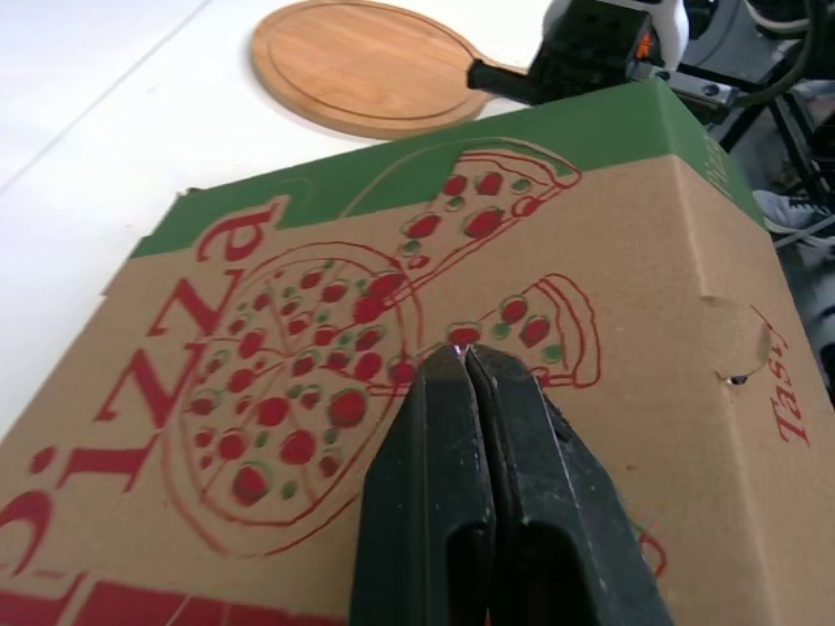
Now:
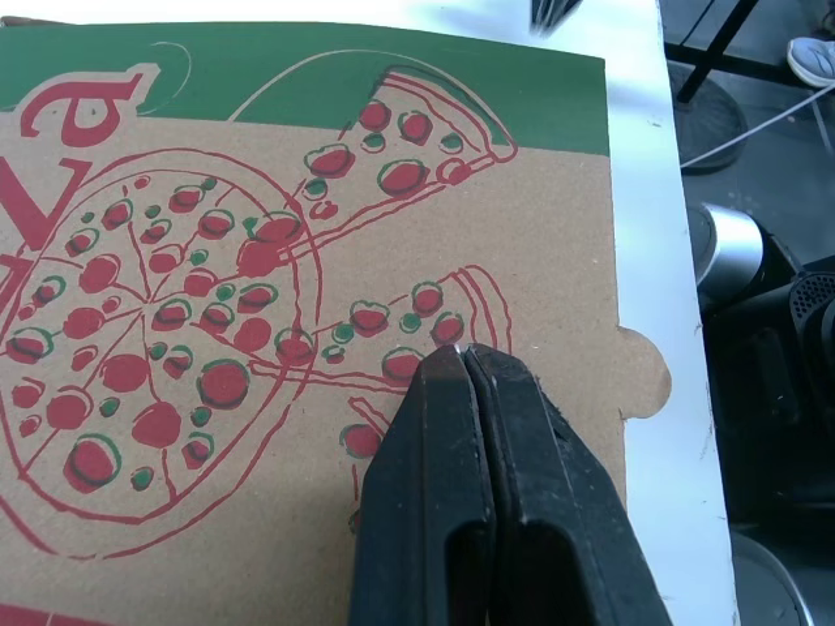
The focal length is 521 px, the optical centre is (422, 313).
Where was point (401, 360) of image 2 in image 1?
hidden
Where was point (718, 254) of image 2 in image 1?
hidden
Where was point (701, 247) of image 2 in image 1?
hidden
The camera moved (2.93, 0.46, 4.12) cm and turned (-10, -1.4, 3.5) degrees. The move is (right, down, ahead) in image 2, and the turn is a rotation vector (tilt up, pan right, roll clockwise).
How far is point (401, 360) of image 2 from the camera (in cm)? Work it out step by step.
Same point in image 1: hidden, so can't triangulate
Estimated depth ≈ 10.7 cm
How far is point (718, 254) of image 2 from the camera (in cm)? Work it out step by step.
Same point in image 1: hidden, so can't triangulate
Estimated depth ≈ 31.9 cm
